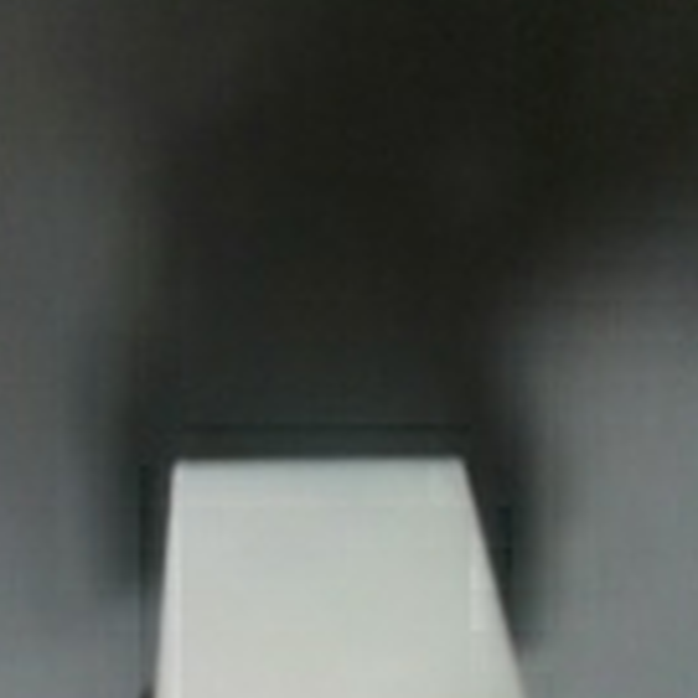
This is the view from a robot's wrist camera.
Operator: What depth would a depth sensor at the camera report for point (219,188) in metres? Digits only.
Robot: 0.081
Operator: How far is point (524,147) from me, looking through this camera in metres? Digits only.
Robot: 0.083
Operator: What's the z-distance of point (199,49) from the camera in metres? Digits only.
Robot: 0.077
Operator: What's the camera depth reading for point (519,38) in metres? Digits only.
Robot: 0.080
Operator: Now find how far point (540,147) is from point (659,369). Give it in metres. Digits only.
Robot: 0.020
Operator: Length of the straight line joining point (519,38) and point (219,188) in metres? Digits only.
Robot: 0.030
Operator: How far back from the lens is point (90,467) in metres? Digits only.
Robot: 0.088
